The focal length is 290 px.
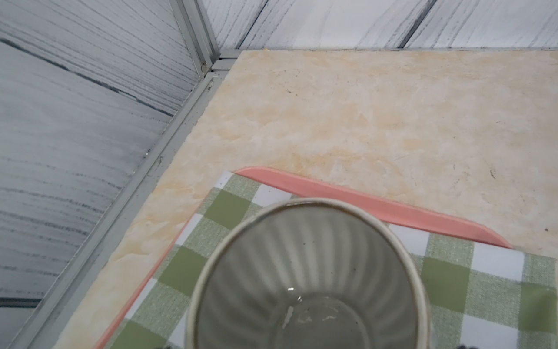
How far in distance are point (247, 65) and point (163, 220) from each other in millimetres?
218

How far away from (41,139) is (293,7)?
1.007 ft

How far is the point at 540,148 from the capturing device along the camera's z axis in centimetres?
21.8

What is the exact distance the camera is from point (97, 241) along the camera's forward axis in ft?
0.894

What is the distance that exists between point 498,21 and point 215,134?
0.343m

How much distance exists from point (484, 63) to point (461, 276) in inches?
9.84

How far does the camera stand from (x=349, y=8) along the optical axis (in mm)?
367

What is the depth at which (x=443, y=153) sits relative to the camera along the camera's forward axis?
0.233m

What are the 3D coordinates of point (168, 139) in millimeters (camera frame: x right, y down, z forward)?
(-124, -36, 348)

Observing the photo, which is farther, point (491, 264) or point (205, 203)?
point (205, 203)

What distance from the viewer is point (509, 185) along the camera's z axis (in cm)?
20.2

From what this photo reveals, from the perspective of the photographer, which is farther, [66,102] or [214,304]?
[66,102]

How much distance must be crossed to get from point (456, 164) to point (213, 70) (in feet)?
1.113

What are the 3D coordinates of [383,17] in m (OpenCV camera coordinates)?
(0.131, -0.181, 0.360)

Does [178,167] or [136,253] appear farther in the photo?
[178,167]

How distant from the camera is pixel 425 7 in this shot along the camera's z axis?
1.115 feet

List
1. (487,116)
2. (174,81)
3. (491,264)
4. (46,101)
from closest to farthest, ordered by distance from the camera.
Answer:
(491,264) < (487,116) < (46,101) < (174,81)

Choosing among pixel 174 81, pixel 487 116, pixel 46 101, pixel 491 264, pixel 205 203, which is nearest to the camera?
pixel 491 264

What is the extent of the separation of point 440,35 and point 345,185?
0.255 meters

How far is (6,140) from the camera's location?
249 millimetres

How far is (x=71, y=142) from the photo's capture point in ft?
0.962

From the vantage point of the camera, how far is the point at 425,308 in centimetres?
9.1

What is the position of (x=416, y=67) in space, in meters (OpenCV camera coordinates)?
(0.153, -0.111, 0.316)
